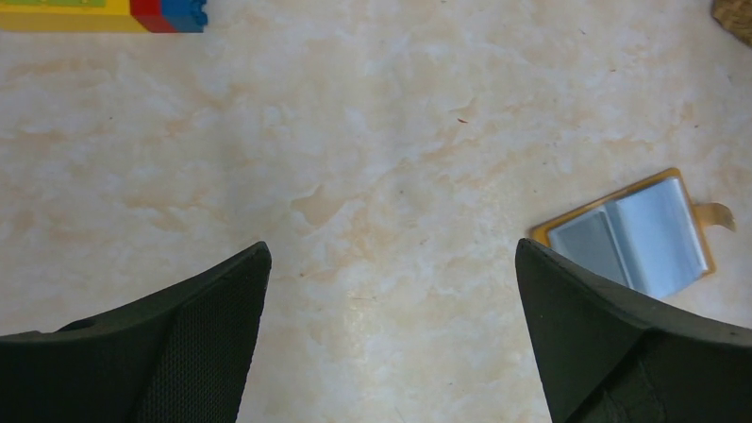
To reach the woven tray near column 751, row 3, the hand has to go right.
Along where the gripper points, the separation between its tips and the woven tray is 273 mm.
